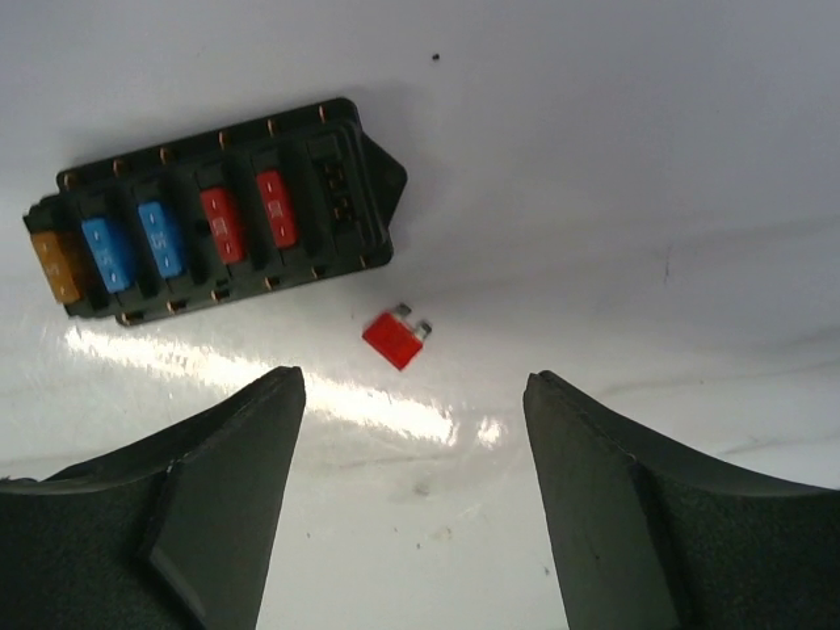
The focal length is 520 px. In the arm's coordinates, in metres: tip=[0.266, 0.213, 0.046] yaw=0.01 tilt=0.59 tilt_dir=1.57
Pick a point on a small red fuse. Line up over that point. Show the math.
Small red fuse: at (219, 204)
Going straight down, the gripper lands at: (407, 345)
Gap right in the image ≈ -0.046 m
Gap up in the image ≈ 0.050 m
Image right, in the arm's axes = (cos(yaw), sin(yaw)) = (cos(0.01), sin(0.01)) = (1.000, 0.010)
Image up, in the arm's axes = (-sin(yaw), cos(yaw)) = (-0.010, 1.000)
Move = gap right × image right + gap up × image up = -0.046 × (1.000, 0.010) + 0.050 × (-0.010, 1.000) = (-0.046, 0.050) m
New position = tip + move = (0.266, 0.213) + (-0.046, 0.050) = (0.220, 0.263) m
Length of the move = √((-0.046)² + 0.050²) = 0.068 m
Lined up to begin with (within 0.02 m)? 0.068 ≥ 0.02, so no
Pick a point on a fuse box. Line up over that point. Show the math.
Fuse box: at (276, 202)
Going straight down, the gripper lands at: (407, 345)
Gap right in the image ≈ -0.031 m
Gap up in the image ≈ 0.050 m
Image right, in the arm's axes = (cos(yaw), sin(yaw)) = (cos(0.01), sin(0.01)) = (1.000, 0.010)
Image up, in the arm's axes = (-sin(yaw), cos(yaw)) = (-0.010, 1.000)
Move = gap right × image right + gap up × image up = -0.031 × (1.000, 0.010) + 0.050 × (-0.010, 1.000) = (-0.032, 0.050) m
New position = tip + move = (0.266, 0.213) + (-0.032, 0.050) = (0.234, 0.263) m
Length of the move = √((-0.032)² + 0.050²) = 0.059 m
Lined up to begin with (within 0.02 m)? 0.059 ≥ 0.02, so no
